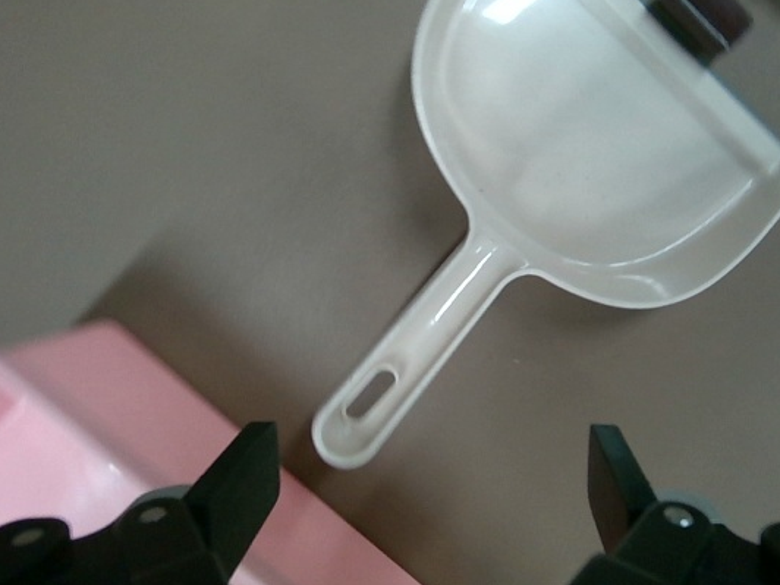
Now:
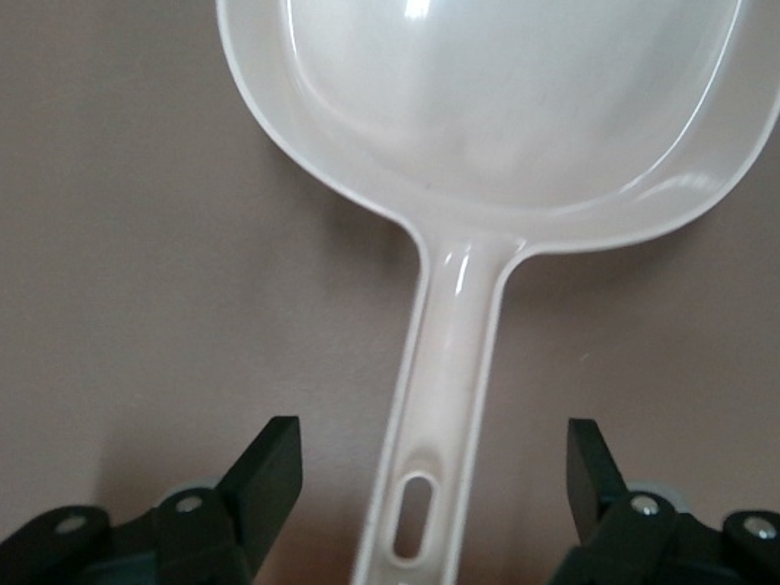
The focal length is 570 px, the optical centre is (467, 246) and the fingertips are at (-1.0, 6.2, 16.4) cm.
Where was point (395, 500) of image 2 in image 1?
[366, 377]
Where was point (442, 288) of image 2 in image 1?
[465, 265]
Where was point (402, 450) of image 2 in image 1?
[390, 349]
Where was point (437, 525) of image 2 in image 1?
[384, 408]
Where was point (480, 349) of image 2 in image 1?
[469, 316]
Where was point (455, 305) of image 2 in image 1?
[467, 281]
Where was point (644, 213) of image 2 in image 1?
[614, 287]
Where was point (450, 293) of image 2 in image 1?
[468, 272]
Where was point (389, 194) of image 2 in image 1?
[459, 181]
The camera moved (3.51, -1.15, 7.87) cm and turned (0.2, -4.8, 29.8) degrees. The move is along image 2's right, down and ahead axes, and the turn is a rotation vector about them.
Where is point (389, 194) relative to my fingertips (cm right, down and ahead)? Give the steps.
In image 1: (459, 181)
Lens distortion: small
Without the rotation = (459, 181) rotated by (-0.2, 4.8, -29.8) degrees = (474, 183)
Shift in x = 474 - 389 = 85 px
Pixels from centre = 474 - 467 = 7 px
Depth = (focal length × move right - pixels from centre × move ahead) / shift = (570 × 3.51 - 7 × 7.87) / 85 = (2000.7 - 55.09) / 85 = 1945.61 / 85 = 22.9 cm
Right of the camera = (x - centre x) × depth / focal length = (389 - 467) × 22.9 / 570 = -3.1 cm
Down from the camera = (y - centre y) × depth / focal length = (194 - 246) × 22.9 / 570 = -2.1 cm
Offset = (right, down, depth) - fingertips = (-3.1, -2.1, 22.9) - (-1.0, 6.2, 16.4) = (-2.1, -8.3, 6.5) cm
Between the fingers? no
